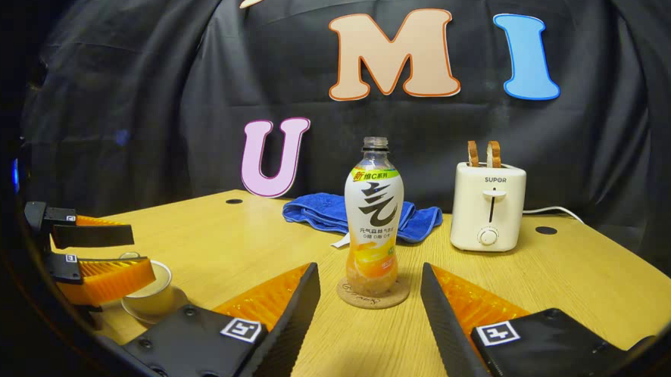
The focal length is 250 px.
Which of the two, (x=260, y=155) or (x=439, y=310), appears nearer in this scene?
(x=439, y=310)

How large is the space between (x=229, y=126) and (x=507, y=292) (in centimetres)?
95.0

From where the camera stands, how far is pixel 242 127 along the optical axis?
822 millimetres

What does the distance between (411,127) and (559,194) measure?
49.0cm

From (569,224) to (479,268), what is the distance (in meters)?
0.374

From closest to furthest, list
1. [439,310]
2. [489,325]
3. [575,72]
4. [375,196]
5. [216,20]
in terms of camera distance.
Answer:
[489,325] → [439,310] → [375,196] → [575,72] → [216,20]

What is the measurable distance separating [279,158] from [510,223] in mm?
721

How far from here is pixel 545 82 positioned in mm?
396

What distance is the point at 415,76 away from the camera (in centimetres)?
59.4

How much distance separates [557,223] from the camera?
0.424 metres

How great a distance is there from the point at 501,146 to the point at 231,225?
75.0 cm

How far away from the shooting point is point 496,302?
0.088 metres

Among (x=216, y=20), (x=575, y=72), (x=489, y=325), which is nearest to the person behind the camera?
(x=489, y=325)

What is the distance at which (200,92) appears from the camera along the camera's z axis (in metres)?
0.792

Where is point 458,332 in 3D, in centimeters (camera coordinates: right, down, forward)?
(4.4, 6.8, 7.1)

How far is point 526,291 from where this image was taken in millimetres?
225

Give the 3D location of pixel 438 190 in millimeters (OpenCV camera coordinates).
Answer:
(288, 10, 642)

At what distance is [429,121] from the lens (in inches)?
24.03

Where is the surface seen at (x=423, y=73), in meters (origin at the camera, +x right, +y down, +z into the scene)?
(0.240, -0.367, 0.580)

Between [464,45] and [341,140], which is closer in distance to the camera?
[464,45]

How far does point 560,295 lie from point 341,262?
34.8cm

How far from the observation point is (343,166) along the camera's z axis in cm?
75.9

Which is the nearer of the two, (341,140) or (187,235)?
(187,235)
